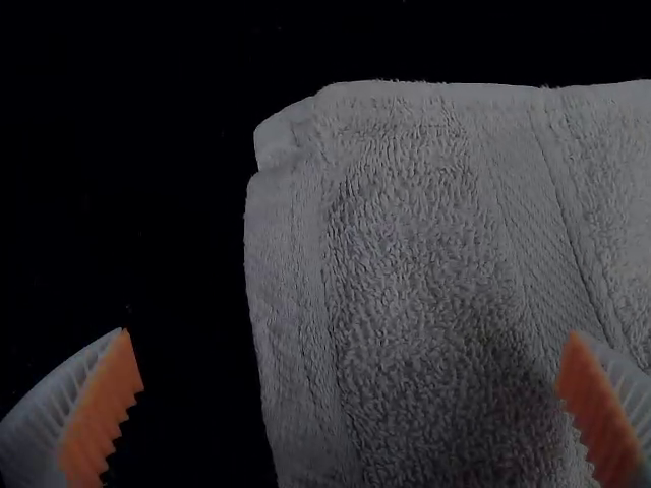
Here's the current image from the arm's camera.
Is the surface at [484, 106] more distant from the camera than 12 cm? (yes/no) Yes.
